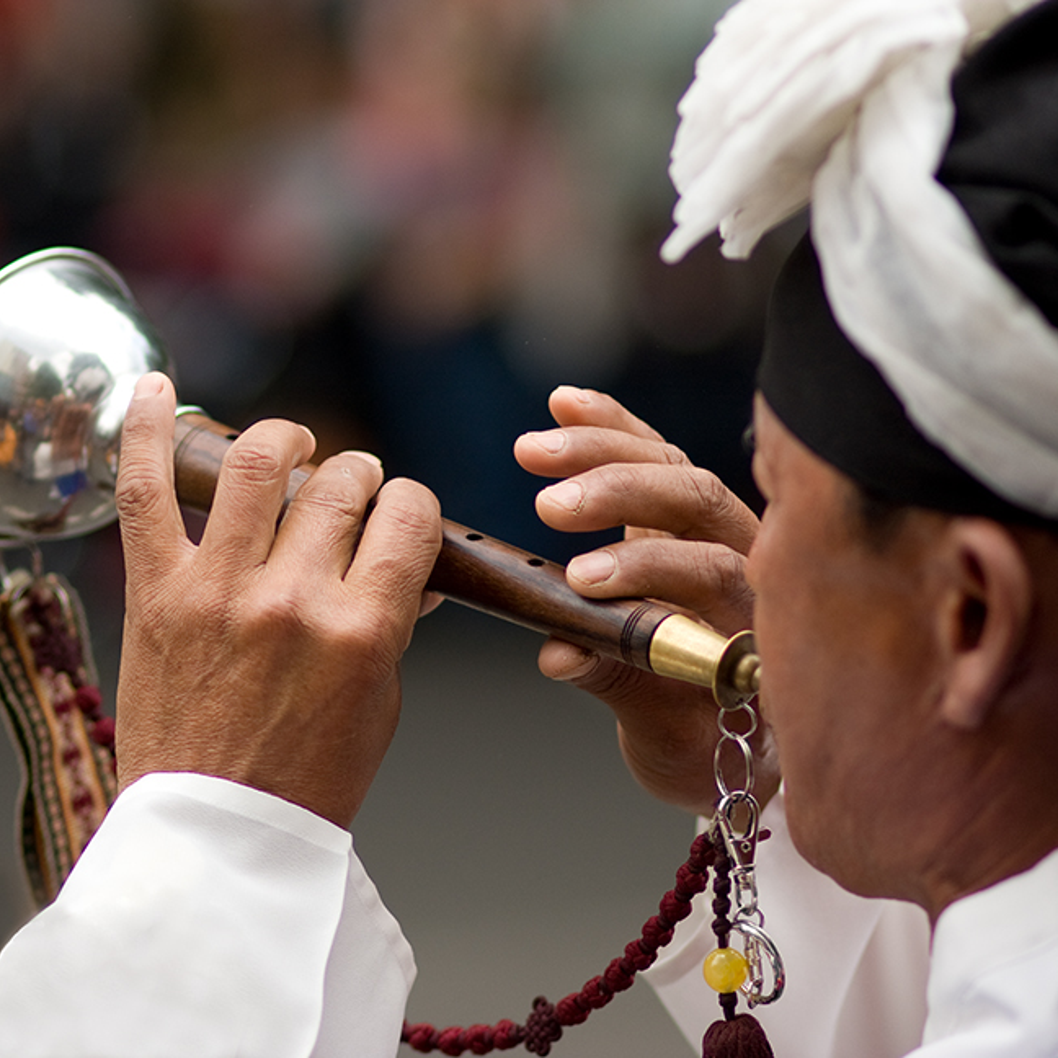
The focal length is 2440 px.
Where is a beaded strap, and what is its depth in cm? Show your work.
Position in the image: (48, 720)
Opposite edges: (28, 573), (54, 897)
Apparent span = √((54 - 28)² + (897 - 573)²) = 325 px
Actual span ≈ 12.0 cm
Depth = focal length × actual span / apparent span = 2440 × 12.0 / 325 = 90.1 cm
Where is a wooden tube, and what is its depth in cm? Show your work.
Position in the image: (477, 570)
Opposite edges: (173, 443), (712, 668)
Apparent span = √((712 - 173)² + (668 - 443)²) = 584 px
Actual span ≈ 18.8 cm
Depth = focal length × actual span / apparent span = 2440 × 18.8 / 584 = 78.5 cm
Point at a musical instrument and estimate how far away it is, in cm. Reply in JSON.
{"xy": [71, 425], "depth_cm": 86.8}
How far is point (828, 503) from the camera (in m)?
0.659
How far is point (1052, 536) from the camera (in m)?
0.627
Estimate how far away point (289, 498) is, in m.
0.781
